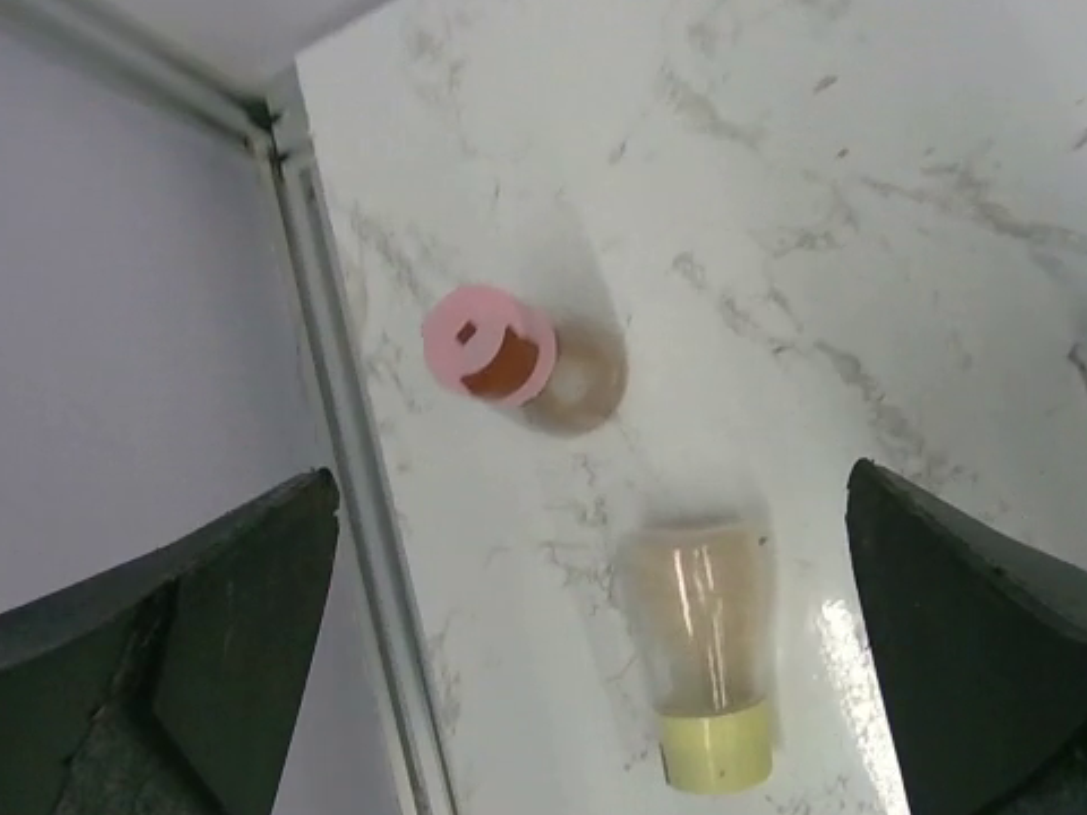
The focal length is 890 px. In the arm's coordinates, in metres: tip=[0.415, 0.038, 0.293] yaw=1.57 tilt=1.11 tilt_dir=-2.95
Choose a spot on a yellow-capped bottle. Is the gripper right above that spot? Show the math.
Yellow-capped bottle: at (700, 657)
Going straight down, the gripper lands at: (820, 529)
Error right in the image ~ -0.046 m
Error up in the image ~ -0.054 m
Image right, in the arm's axes = (cos(yaw), sin(yaw)) = (cos(1.57), sin(1.57)) = (0.001, 1.000)
Image up, in the arm's axes = (-sin(yaw), cos(yaw)) = (-1.000, 0.001)
Move = error right * image right + error up * image up = -0.046 * (0.001, 1.000) + (-0.054) * (-1.000, 0.001) = (0.054, -0.046) m
Goal = tip + move = (0.415, 0.038) + (0.054, -0.046) = (0.469, -0.008) m
Length of the move = sqrt(0.054**2 + (-0.046)**2) = 0.071 m
Lined up (within 0.02 m)? 0.071 >= 0.02, so no
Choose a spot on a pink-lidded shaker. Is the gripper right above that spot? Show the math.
Pink-lidded shaker: at (519, 356)
Going straight down, the gripper lands at: (820, 529)
Error right in the image ~ -0.102 m
Error up in the image ~ 0.068 m
Image right, in the arm's axes = (cos(yaw), sin(yaw)) = (cos(1.57), sin(1.57)) = (0.001, 1.000)
Image up, in the arm's axes = (-sin(yaw), cos(yaw)) = (-1.000, 0.001)
Move = error right * image right + error up * image up = -0.102 * (0.001, 1.000) + 0.068 * (-1.000, 0.001) = (-0.068, -0.102) m
Goal = tip + move = (0.415, 0.038) + (-0.068, -0.102) = (0.347, -0.064) m
Length of the move = sqrt((-0.068)**2 + (-0.102)**2) = 0.123 m
Lined up (within 0.02 m)? 0.123 >= 0.02, so no
